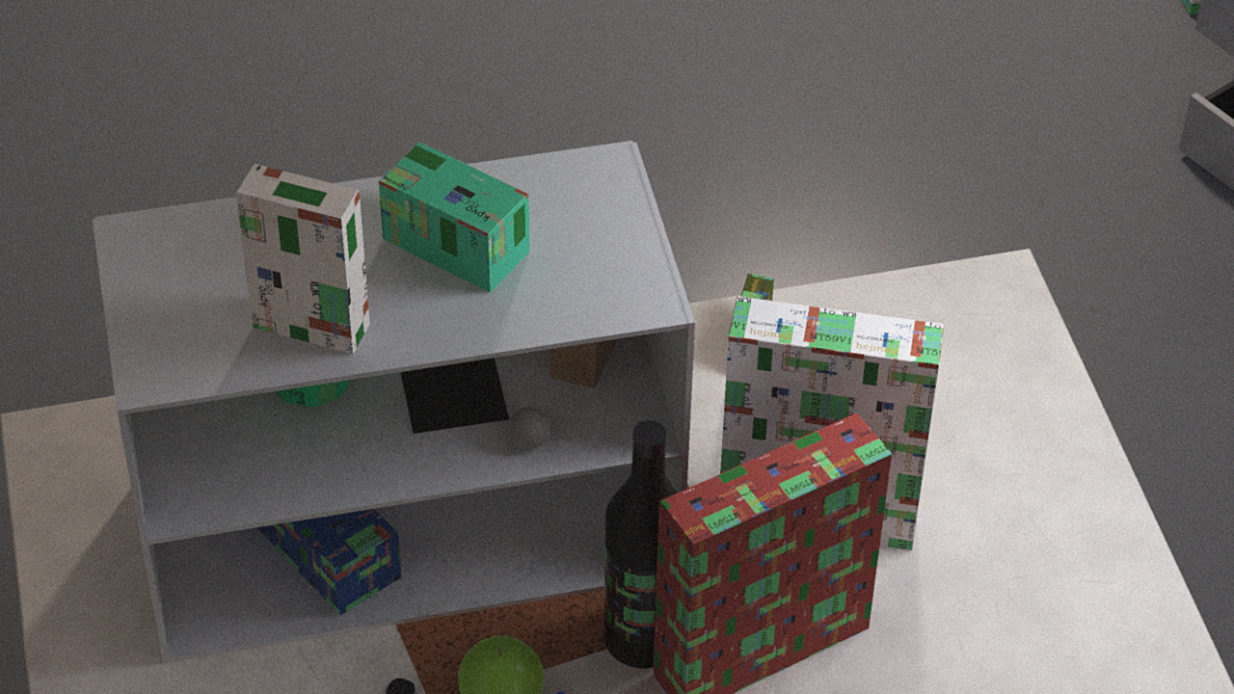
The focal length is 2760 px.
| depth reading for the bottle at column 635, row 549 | 8.2 feet |
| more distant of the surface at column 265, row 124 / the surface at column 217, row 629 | the surface at column 265, row 124 |
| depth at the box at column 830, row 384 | 8.5 feet |
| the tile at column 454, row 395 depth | 8.6 feet |
